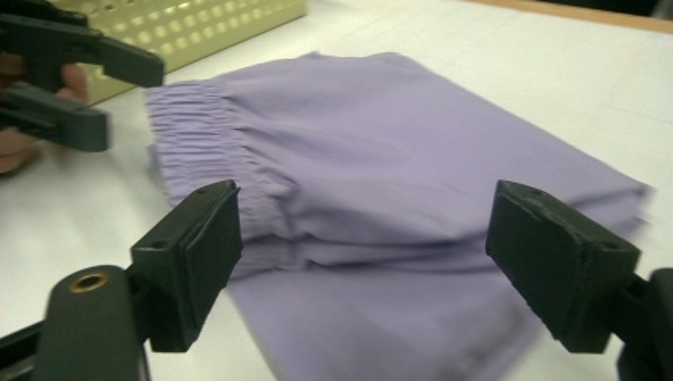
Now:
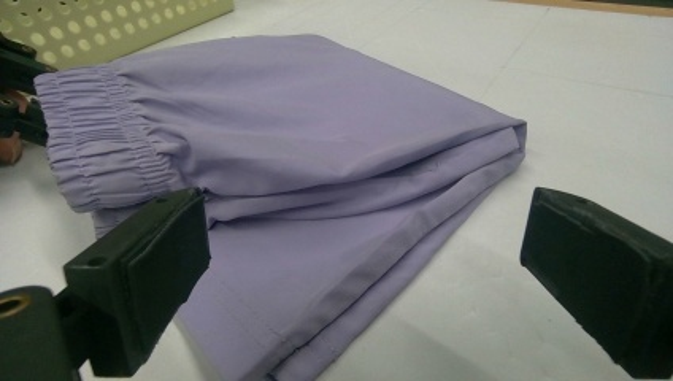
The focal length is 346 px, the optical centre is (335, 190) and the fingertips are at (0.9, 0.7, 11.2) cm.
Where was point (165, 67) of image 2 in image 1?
[265, 91]
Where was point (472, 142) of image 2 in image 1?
[589, 203]
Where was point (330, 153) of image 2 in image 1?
[432, 204]
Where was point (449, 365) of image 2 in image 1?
out of view
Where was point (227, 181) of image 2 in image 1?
[330, 227]
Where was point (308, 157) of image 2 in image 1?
[411, 209]
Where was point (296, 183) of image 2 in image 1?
[402, 237]
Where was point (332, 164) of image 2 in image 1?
[439, 219]
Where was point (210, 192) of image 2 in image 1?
[311, 236]
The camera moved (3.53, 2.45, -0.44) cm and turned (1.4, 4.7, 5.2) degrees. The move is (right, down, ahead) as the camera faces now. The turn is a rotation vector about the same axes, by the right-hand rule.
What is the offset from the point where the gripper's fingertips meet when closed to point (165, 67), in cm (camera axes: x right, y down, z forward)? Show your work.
Match in image 1: (265, 91)
Lens distortion: small
Without the rotation = (265, 91) rotated by (-1.4, -4.7, -5.2) degrees = (227, 106)
Shift in x = 227 - 165 = 62 px
Pixels from centre = 227 - 335 = -108 px
Depth = (focal length * move right - pixels from centre * move ahead) / shift = (346 * 3.53 - (-108) * (-0.44)) / 62 = (1221.38 - 47.52) / 62 = 1173.86 / 62 = 18.9 cm
Right of the camera = (x - centre x) * depth / focal length = (165 - 335) * 18.9 / 346 = -9.3 cm
Down from the camera = (y - centre y) * depth / focal length = (67 - 190) * 18.9 / 346 = -6.7 cm
Offset = (right, down, depth) - fingertips = (-9.3, -6.7, 18.9) - (0.9, 0.7, 11.2) = (-10.2, -7.4, 7.7) cm
Would closing now pinch that exact spot? no
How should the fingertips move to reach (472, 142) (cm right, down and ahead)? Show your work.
Match in image 1: (589, 203)
Lens distortion: small
Without the rotation = (589, 203) rotated by (-1.4, -4.7, -5.2) degrees = (548, 190)
Shift in x = 548 - 472 = 76 px
Pixels from centre = 548 - 335 = 213 px
Depth = (focal length * move right - pixels from centre * move ahead) / shift = (346 * 3.53 - 213 * (-0.44)) / 76 = (1221.38 - (-93.72)) / 76 = 1315.1 / 76 = 17.3 cm
Right of the camera = (x - centre x) * depth / focal length = (472 - 335) * 17.3 / 346 = 6.8 cm
Down from the camera = (y - centre y) * depth / focal length = (142 - 190) * 17.3 / 346 = -2.4 cm
Offset = (right, down, depth) - fingertips = (6.8, -2.4, 17.3) - (0.9, 0.7, 11.2) = (5.9, -3.1, 6.1) cm
Would closing now pinch that exact spot? no
